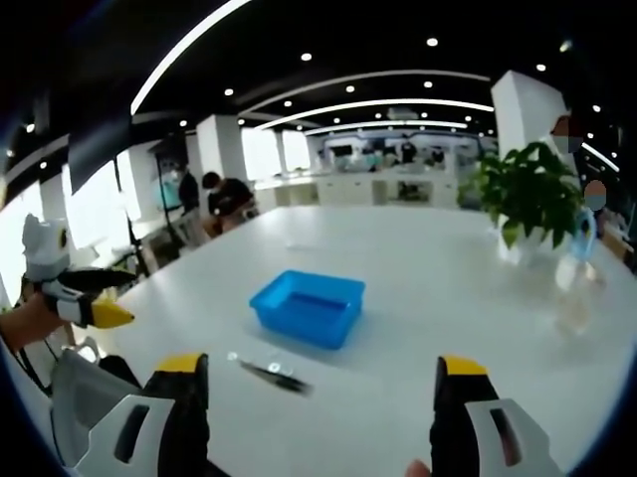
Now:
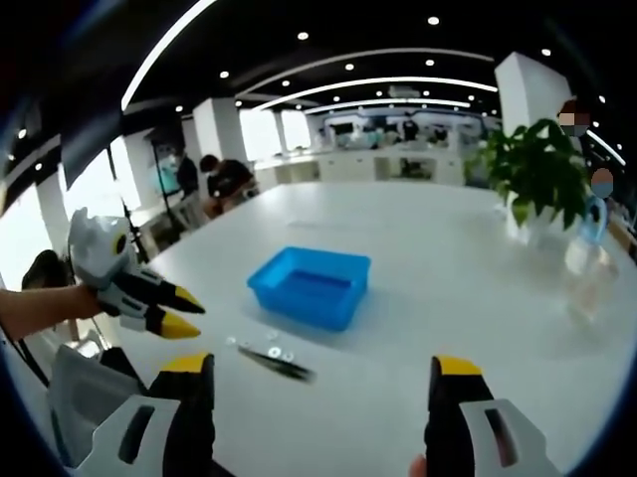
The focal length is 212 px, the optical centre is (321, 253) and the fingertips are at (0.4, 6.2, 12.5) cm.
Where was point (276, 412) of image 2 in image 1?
[275, 421]
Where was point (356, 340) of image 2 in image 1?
[351, 357]
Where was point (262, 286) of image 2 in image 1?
[263, 307]
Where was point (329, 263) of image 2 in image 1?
[326, 287]
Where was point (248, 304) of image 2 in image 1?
[250, 323]
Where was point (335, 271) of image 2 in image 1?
[332, 294]
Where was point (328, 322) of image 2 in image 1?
[325, 341]
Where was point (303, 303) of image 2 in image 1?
[301, 323]
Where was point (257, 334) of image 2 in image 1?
[258, 350]
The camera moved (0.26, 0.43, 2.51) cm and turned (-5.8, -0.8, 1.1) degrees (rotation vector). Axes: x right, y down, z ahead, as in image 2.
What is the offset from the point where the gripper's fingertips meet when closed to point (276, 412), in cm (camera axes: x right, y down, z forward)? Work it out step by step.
In image 1: (275, 421)
Lens distortion: too large to triangulate
Estimated depth ≈ 18.6 cm
Right of the camera ≈ -5.1 cm
Down from the camera ≈ 18.0 cm
From the fingertips = (right, down, depth) − fingertips = (-5.1, 18.0, 18.6) − (0.4, 6.2, 12.5) = (-5.5, 11.8, 6.1) cm
Would closing now pinch that exact spot? no
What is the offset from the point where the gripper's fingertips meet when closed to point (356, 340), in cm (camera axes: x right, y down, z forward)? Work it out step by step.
In image 1: (351, 357)
Lens distortion: small
Corrected for the turn = (351, 357) rotated by (5.8, 0.8, -1.1) degrees = (354, 331)
Parallax in y = 331 − 340 = -9 px, too small to triangulate
Estimated depth ≈ 26.5 cm
Right of the camera ≈ 4.8 cm
Down from the camera ≈ 11.6 cm
From the fingertips = (right, down, depth) − fingertips = (4.8, 11.6, 26.5) − (0.4, 6.2, 12.5) = (4.4, 5.4, 14.0) cm
Would closing now pinch that exact spot? no
